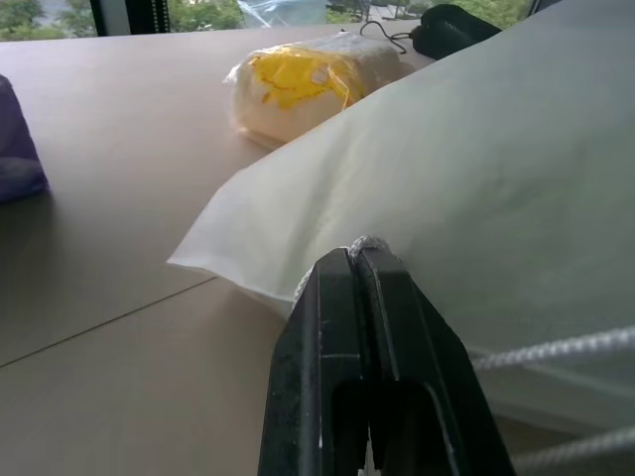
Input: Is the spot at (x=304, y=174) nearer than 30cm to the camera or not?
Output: yes
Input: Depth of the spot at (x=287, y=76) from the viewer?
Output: 27.2cm
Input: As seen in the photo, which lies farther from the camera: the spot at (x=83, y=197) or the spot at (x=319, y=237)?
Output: the spot at (x=83, y=197)
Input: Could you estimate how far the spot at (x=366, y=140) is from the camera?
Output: 13.8cm
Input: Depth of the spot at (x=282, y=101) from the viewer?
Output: 28.0cm
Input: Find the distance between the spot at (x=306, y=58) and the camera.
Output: 26.5cm
